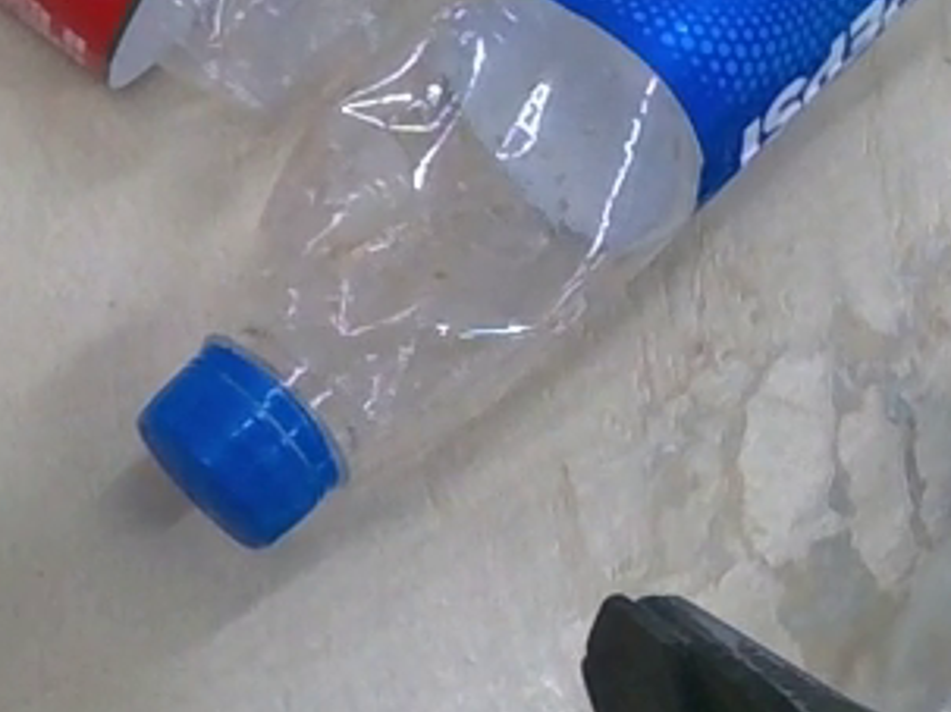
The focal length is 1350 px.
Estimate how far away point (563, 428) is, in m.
0.261
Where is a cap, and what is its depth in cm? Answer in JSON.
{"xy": [233, 437], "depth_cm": 20.0}
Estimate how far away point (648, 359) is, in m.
0.269
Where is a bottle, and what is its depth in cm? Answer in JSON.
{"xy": [484, 189], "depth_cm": 21.1}
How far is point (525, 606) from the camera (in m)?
0.254
